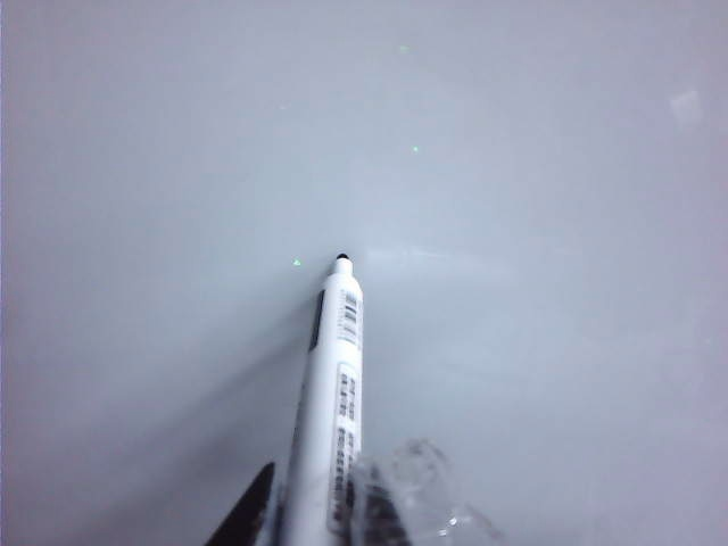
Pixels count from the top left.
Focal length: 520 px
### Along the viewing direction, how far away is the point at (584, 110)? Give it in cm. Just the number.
15.0

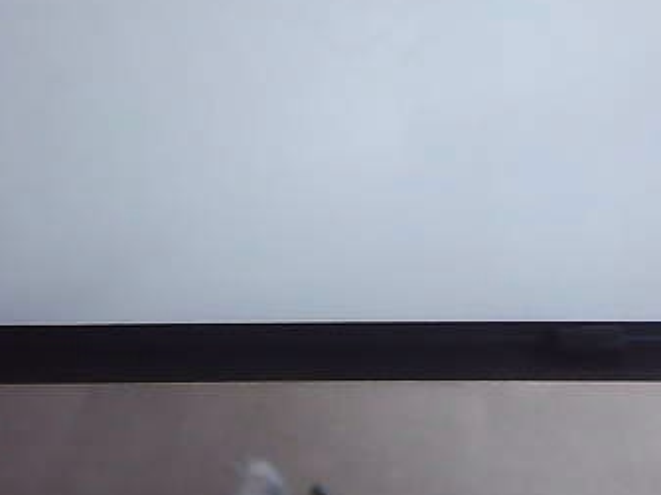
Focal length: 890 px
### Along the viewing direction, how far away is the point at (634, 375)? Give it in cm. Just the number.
42.8

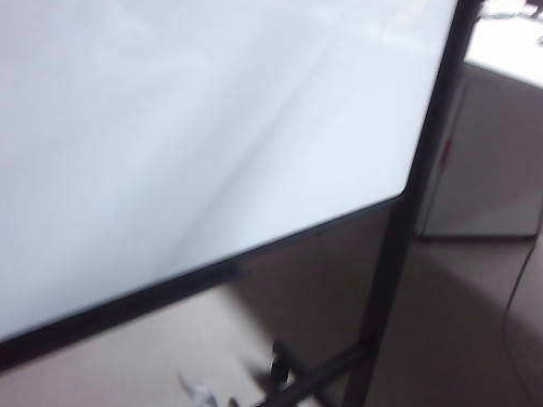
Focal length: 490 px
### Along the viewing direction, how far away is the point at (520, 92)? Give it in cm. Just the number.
105.2

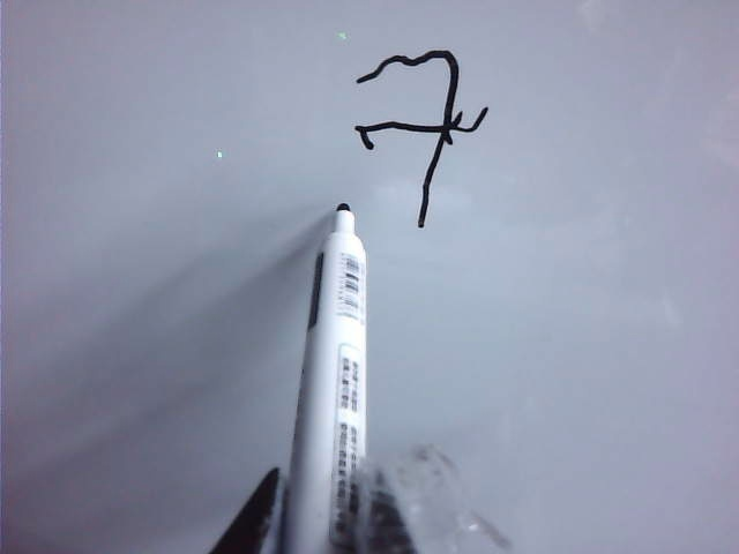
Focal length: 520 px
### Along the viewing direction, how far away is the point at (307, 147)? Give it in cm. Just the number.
17.4

